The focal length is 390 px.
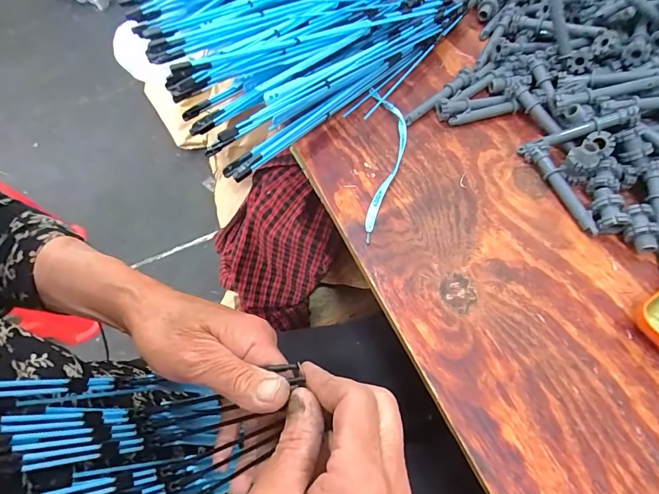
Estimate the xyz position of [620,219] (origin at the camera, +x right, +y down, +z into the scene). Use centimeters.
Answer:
(23.8, -2.3, 32.0)

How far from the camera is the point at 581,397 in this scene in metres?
0.273

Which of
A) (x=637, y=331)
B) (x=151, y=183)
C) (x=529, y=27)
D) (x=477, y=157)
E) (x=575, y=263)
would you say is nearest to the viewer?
(x=637, y=331)

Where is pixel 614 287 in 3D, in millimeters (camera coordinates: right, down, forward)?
(229, 33, 314)

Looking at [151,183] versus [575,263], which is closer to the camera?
[575,263]

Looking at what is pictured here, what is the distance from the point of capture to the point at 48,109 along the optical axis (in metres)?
1.771

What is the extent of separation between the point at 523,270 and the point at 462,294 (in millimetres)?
57

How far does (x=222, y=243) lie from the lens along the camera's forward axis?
97.1cm

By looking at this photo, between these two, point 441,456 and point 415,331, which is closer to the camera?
point 415,331

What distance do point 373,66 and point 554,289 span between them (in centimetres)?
28.9

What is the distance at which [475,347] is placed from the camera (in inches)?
11.55

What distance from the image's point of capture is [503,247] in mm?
335

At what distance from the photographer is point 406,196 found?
36.6 centimetres

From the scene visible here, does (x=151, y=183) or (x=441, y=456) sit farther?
(x=151, y=183)

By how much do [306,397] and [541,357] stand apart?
0.184 m

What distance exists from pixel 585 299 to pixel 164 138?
1587mm

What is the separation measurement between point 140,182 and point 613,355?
1649 mm

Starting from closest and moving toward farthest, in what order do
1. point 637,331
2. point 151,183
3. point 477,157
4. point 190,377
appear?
point 190,377
point 637,331
point 477,157
point 151,183

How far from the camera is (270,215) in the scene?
2.265 ft

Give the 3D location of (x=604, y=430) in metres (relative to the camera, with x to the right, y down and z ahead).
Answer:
(0.185, 0.123, 0.262)

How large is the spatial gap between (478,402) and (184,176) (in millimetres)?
1438

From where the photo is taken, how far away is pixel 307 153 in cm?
39.4

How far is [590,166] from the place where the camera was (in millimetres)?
344
